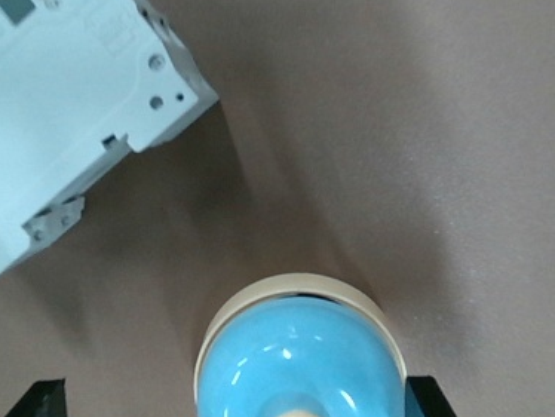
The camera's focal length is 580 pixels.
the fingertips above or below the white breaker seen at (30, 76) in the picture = below
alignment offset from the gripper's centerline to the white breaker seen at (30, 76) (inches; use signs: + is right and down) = (-1.9, -3.4)
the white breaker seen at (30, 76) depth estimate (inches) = 5.4
